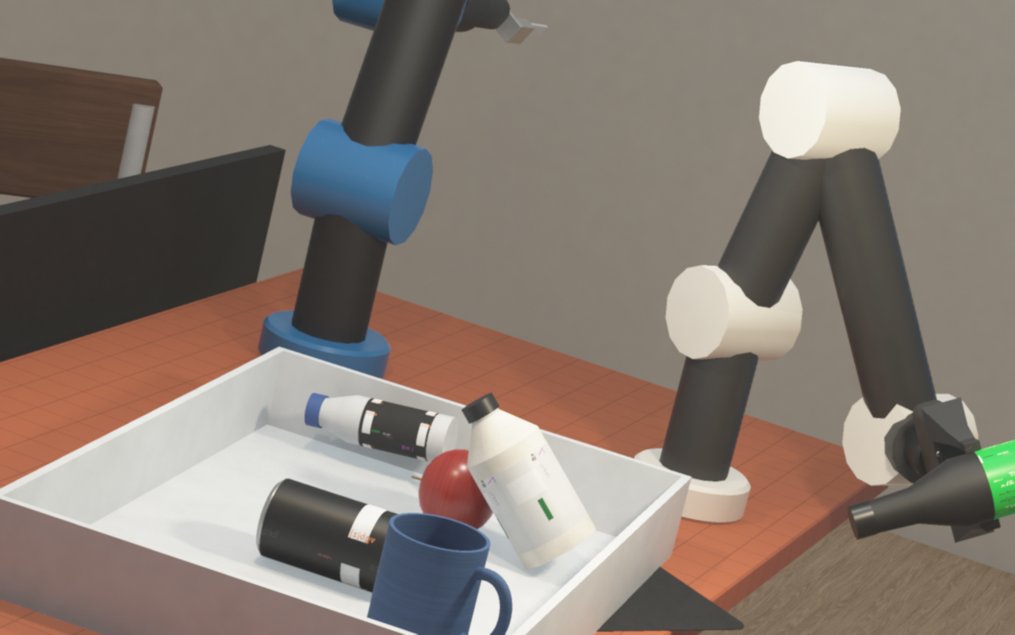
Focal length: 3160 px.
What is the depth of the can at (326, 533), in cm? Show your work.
Actual span ≈ 10.4 cm
Edge pixels: (261, 512), (381, 552)
Span in the image = √((381 - 261)² + (552 - 512)²) = 126 px
Distance = focal length × actual span / span in the image = 3160 × 10.4 / 126 = 260.8 cm
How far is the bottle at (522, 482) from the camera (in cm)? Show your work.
Actual span ≈ 14.7 cm
Edge pixels: (476, 400), (563, 553)
Span in the image = √((563 - 476)² + (553 - 400)²) = 176 px
Distance = focal length × actual span / span in the image = 3160 × 14.7 / 176 = 263.9 cm
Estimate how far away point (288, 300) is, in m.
3.35
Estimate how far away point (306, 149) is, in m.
3.07
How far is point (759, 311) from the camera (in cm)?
289.6
